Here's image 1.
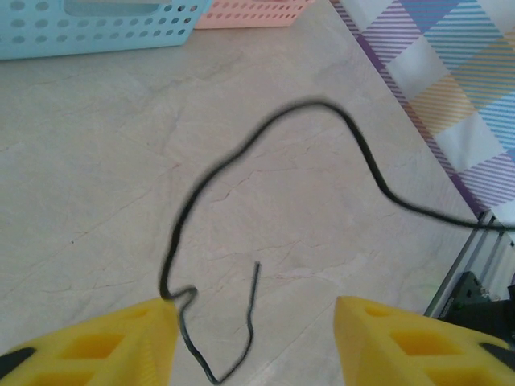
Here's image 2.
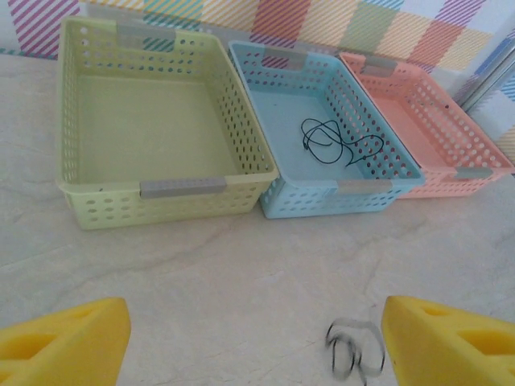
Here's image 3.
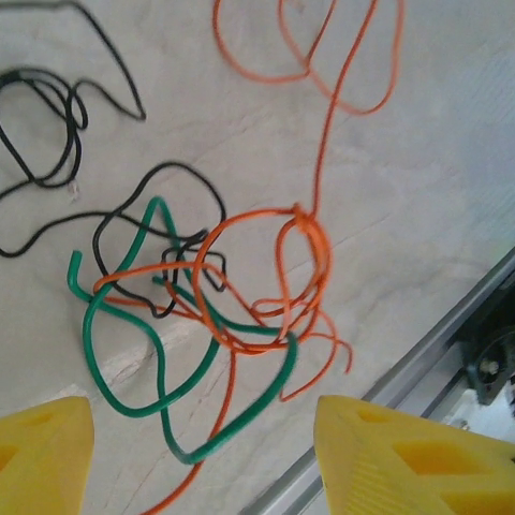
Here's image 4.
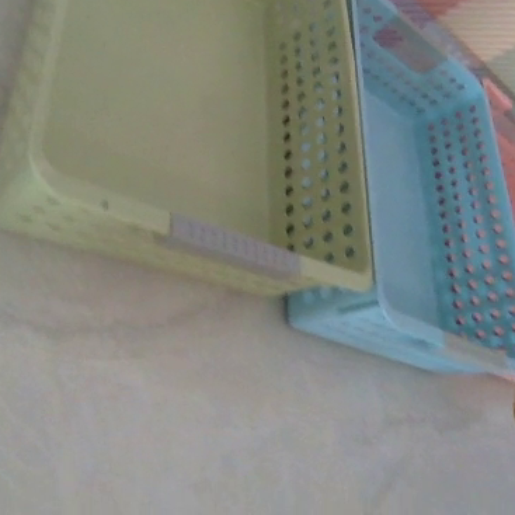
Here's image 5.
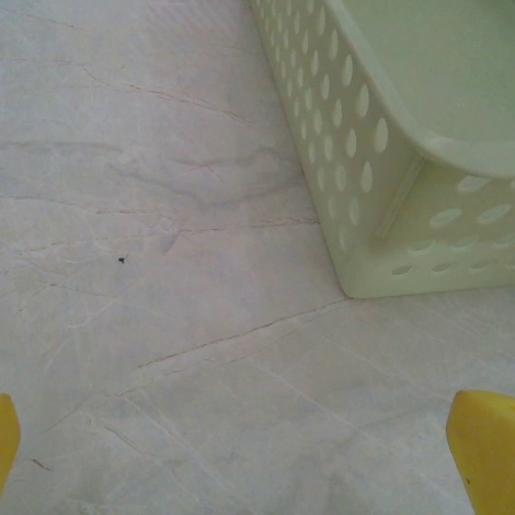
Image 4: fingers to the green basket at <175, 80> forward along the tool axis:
30.6 cm.
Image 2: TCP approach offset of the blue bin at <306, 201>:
26.5 cm.
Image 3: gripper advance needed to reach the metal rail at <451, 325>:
19.1 cm.
